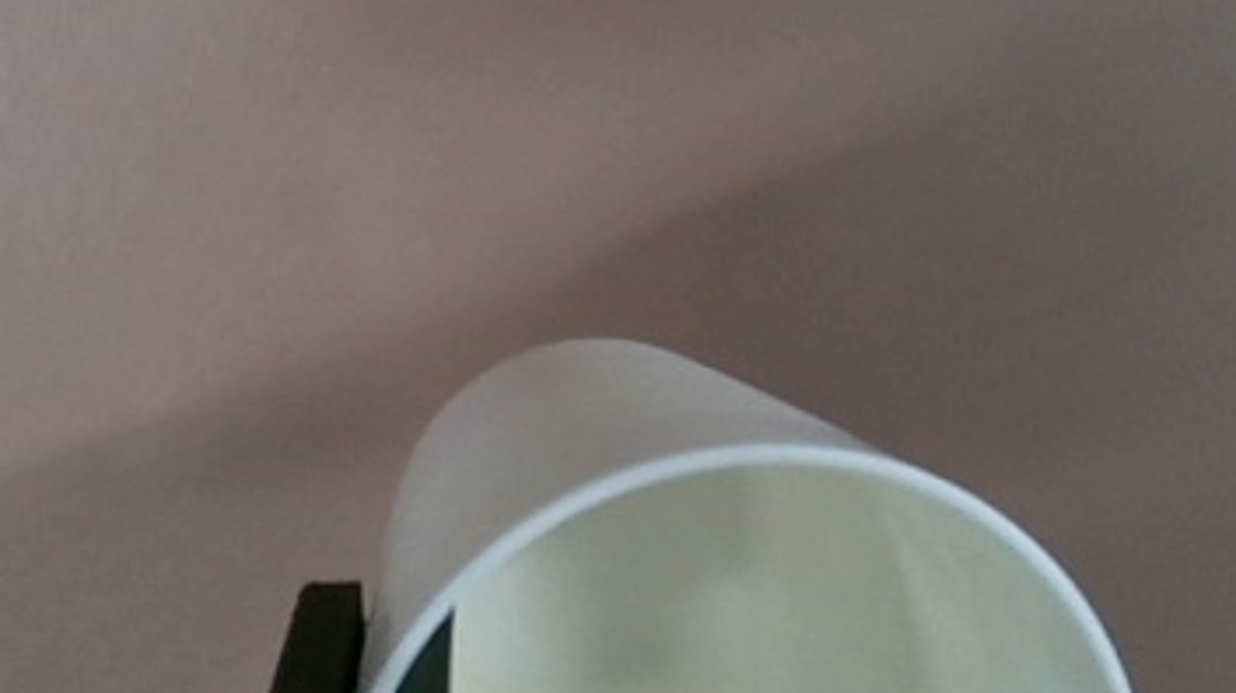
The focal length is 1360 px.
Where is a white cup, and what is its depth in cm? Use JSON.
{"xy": [681, 579], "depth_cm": 20.8}
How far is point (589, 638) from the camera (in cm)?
20.9
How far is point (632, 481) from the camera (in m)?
0.128
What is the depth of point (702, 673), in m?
0.205
